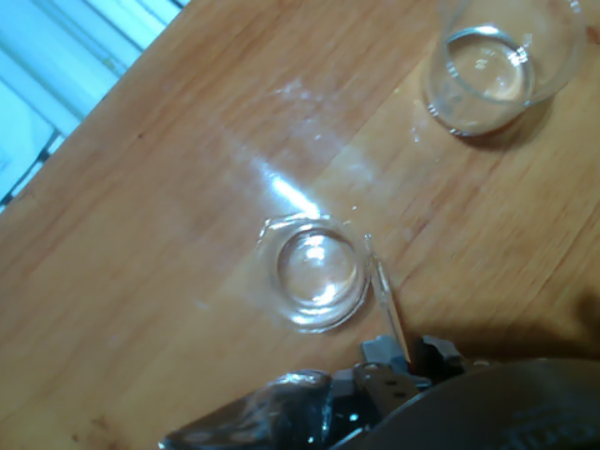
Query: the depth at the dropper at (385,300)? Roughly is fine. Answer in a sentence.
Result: The dropper at (385,300) lies at roughly 42cm from the camera.
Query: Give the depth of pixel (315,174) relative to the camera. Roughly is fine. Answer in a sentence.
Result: Seen from the camera, pixel (315,174) lies at a depth of 43cm.
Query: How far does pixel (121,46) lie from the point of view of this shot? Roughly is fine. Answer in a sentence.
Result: The camera sees pixel (121,46) at a depth of 45cm.
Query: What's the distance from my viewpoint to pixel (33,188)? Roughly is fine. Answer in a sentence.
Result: In this image, the depth of pixel (33,188) is roughly 44cm.
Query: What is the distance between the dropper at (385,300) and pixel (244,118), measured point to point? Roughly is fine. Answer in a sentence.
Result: Pixel (244,118) lies at a distance from the dropper at (385,300) of about 17cm.
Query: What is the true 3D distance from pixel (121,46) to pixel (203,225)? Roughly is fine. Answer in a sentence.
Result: The actual distance between pixel (121,46) and pixel (203,225) is close to 15cm.
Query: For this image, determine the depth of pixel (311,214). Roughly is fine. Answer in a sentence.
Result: In camera coordinates, pixel (311,214) has a depth of 42cm.
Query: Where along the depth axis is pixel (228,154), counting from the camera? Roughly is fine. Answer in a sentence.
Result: Pixel (228,154) is at a depth of 43cm.
